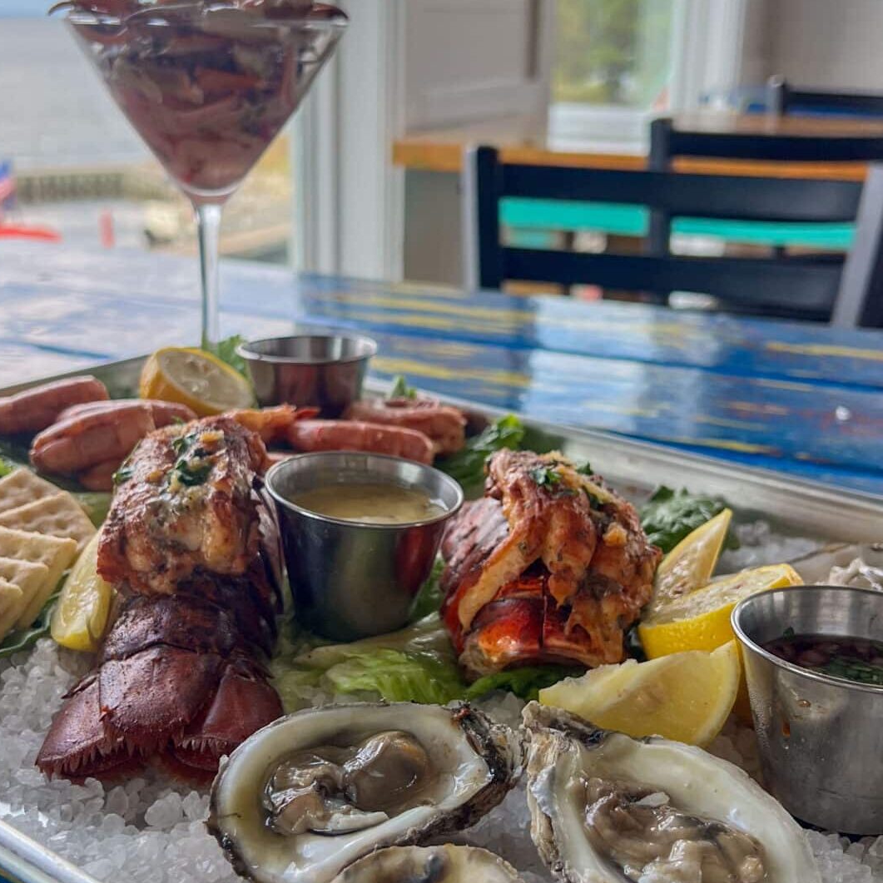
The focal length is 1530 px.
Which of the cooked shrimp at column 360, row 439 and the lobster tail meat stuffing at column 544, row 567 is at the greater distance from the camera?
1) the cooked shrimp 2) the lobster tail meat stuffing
1
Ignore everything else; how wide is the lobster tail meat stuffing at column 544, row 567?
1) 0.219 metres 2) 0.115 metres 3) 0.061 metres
3
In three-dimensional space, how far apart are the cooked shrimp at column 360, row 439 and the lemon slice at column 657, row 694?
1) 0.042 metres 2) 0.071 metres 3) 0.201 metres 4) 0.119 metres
3
